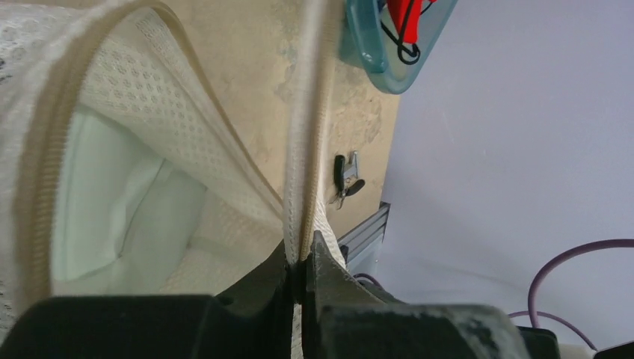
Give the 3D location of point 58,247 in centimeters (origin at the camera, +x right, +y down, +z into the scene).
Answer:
(-15.1, 3.7, 18.3)

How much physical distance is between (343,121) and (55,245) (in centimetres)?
35.6

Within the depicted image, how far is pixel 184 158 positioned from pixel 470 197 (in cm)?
56.1

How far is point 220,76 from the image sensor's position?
264 millimetres

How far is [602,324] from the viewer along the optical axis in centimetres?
55.4

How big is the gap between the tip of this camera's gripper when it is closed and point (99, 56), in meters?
0.138

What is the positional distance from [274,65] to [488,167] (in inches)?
18.25

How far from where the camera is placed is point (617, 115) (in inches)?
19.01

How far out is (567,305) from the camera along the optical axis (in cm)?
57.6

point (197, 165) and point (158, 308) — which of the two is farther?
point (197, 165)

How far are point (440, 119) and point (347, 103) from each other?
0.258 m

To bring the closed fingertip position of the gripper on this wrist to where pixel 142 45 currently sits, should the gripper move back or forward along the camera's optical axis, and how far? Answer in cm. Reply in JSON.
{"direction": "forward", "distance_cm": 2.6}

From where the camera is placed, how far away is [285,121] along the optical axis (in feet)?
1.152

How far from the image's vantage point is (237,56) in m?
0.272

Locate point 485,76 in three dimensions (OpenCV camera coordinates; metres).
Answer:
(0.290, -0.187, 0.564)

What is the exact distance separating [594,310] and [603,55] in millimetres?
423

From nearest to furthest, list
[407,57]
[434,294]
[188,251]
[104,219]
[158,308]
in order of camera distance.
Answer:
[158,308]
[104,219]
[188,251]
[407,57]
[434,294]

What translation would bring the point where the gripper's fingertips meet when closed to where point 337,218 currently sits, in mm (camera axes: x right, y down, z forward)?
(34, 35, 385)

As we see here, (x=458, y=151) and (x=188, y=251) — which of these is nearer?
(x=188, y=251)

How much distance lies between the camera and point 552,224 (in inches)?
22.06

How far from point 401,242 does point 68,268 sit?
63.6cm

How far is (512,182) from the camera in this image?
0.579 metres

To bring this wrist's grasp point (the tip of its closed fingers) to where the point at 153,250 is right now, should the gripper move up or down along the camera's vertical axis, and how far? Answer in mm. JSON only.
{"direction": "down", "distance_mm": 28}

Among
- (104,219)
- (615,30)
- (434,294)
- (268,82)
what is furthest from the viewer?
(434,294)

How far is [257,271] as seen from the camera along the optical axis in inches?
3.82

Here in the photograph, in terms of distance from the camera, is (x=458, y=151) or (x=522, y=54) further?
(x=458, y=151)

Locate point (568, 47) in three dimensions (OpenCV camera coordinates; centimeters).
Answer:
(38.6, -21.1, 49.6)
